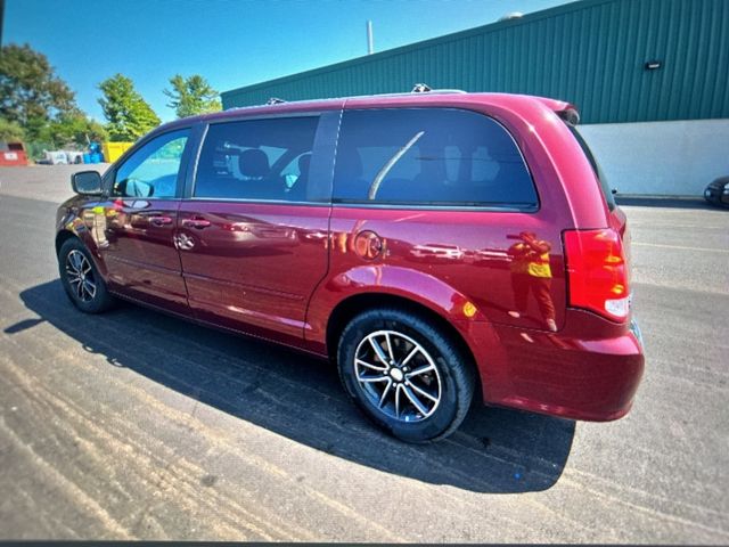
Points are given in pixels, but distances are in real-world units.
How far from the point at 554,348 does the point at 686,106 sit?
50.3ft

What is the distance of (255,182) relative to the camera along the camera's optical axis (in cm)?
261

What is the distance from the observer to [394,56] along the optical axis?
16.6 metres

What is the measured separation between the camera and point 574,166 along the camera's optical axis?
69.0 inches

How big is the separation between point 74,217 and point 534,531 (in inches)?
175

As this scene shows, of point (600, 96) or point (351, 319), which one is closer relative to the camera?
point (351, 319)

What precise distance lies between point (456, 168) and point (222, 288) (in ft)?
5.85

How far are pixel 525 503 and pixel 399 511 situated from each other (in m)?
0.59

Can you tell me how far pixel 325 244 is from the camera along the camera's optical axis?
7.22 ft

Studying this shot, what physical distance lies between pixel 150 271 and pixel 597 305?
316cm

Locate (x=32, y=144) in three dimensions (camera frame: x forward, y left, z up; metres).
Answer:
(47.06, 40.22, 15.66)

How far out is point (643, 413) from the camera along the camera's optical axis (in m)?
2.39

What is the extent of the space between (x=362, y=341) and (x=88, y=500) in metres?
1.53

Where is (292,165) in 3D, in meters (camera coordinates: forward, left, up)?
(2.47, 0.46, 0.69)

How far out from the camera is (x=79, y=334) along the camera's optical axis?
3.54 metres

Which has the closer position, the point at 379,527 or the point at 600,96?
the point at 379,527

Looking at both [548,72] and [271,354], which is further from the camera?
[548,72]

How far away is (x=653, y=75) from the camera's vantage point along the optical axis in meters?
12.6

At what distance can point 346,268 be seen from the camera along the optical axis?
215 cm

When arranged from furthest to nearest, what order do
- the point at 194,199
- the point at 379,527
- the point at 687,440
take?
1. the point at 194,199
2. the point at 687,440
3. the point at 379,527

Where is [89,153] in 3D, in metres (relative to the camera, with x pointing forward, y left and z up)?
(45.94, 32.53, 14.21)

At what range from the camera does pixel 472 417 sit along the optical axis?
7.98ft

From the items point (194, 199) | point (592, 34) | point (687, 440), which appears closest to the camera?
point (687, 440)
